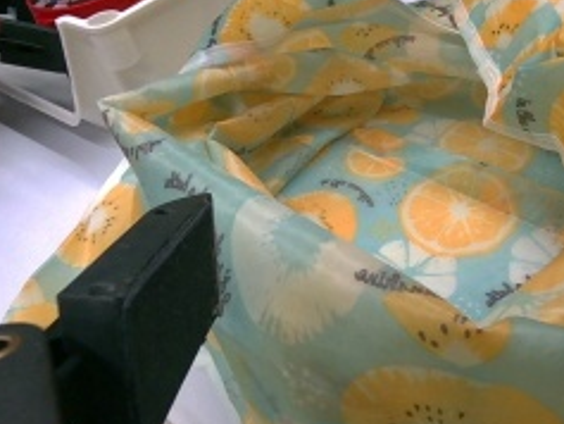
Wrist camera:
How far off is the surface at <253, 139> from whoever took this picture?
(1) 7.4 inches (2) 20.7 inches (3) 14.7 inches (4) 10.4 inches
4
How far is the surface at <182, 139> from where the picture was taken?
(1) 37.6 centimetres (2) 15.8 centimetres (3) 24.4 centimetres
3
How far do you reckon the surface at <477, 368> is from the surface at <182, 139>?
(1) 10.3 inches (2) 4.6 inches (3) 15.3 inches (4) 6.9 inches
4
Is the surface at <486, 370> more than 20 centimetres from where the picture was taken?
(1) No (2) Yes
1
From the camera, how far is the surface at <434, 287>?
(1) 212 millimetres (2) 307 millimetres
1
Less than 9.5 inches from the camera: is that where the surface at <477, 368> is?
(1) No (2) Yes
2
